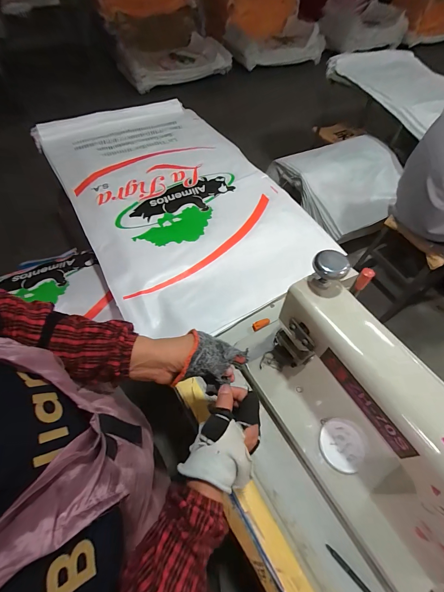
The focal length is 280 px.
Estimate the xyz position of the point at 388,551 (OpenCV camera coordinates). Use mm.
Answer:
(269, 414, 459)

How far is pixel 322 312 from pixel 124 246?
61.5cm

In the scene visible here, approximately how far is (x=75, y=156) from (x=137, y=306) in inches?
31.51

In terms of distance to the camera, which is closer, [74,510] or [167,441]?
[74,510]

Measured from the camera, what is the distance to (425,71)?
1.69 m

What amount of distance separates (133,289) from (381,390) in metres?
0.61

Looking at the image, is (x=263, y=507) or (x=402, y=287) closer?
(x=263, y=507)

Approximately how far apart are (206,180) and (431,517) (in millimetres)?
1016

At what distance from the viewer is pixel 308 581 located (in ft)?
1.55

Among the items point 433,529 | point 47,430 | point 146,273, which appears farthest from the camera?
point 146,273

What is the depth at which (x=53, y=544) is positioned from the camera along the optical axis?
0.20m

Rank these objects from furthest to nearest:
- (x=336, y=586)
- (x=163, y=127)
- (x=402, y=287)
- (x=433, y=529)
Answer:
(x=402, y=287) > (x=163, y=127) > (x=336, y=586) > (x=433, y=529)

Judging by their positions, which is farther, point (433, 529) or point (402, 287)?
point (402, 287)

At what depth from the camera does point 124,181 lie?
988mm

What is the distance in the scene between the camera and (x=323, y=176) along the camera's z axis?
4.766ft

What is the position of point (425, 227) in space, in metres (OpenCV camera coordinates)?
(0.834, -0.282, 1.160)

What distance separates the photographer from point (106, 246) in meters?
0.84

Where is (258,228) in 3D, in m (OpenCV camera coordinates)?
(0.113, -0.209, 0.878)

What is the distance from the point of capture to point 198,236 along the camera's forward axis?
0.85 meters

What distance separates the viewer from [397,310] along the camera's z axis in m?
1.68

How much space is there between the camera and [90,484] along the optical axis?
251 millimetres

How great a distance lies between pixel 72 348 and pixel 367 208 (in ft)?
5.02

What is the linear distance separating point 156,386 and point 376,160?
1.53 meters
